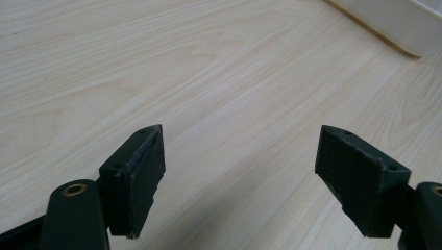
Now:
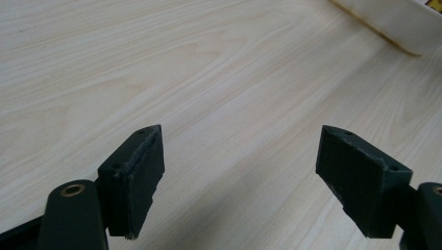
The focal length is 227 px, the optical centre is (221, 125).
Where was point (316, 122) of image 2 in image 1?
[314, 125]
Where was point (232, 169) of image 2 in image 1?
[227, 174]
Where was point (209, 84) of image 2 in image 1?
[204, 87]
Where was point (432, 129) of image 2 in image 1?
[431, 133]
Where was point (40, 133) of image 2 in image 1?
[31, 137]
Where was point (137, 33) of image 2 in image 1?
[132, 36]
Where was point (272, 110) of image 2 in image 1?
[269, 114]
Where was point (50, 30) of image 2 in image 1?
[44, 33]
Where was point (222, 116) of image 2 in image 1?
[218, 119]
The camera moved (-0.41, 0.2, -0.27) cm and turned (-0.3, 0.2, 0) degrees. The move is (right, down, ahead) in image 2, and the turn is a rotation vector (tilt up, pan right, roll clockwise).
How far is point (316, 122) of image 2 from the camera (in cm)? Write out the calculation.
Match in image 1: (314, 125)
Lens distortion: small
Without the rotation = (314, 125) rotated by (0.3, -0.2, 0) degrees = (313, 124)
Parallax in x = 313 − 316 = -3 px, too small to triangulate
Depth by eye ≈ 19.5 cm
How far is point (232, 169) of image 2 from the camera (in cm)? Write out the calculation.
Match in image 1: (227, 174)
Lens distortion: small
Without the rotation = (227, 174) rotated by (0.3, -0.2, 0) degrees = (226, 173)
Parallax in x = 226 − 232 = -6 px, too small to triangulate
Depth by eye ≈ 15.8 cm
